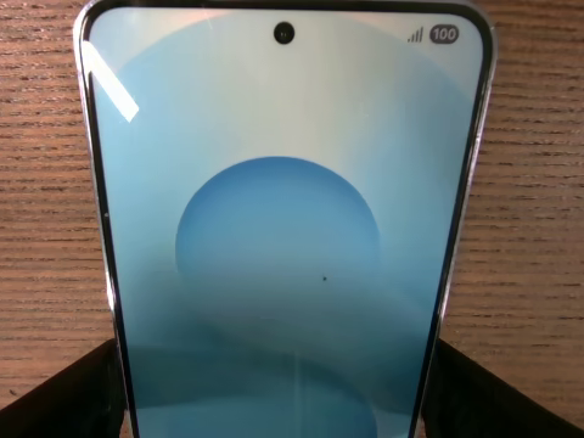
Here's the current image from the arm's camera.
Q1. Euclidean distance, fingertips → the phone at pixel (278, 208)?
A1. About 4.1 centimetres from the phone at pixel (278, 208).

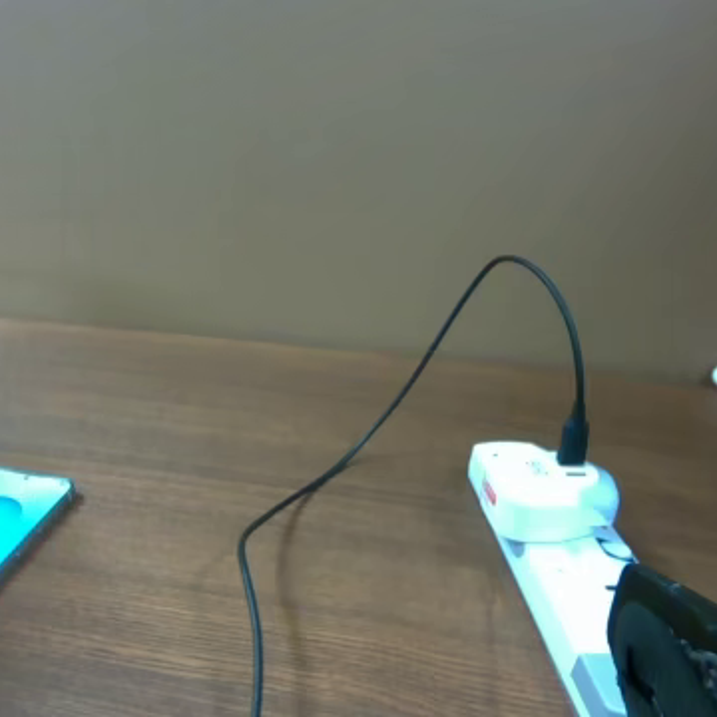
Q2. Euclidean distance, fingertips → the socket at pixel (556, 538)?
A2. About 29.7 centimetres from the socket at pixel (556, 538).

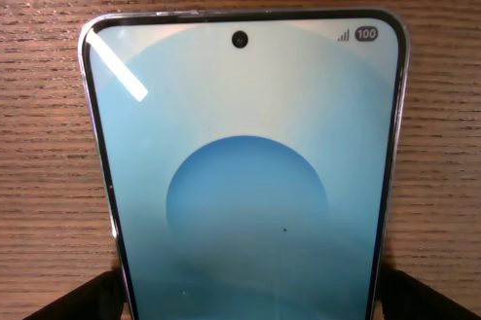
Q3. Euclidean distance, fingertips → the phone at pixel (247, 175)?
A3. About 3.9 centimetres from the phone at pixel (247, 175).

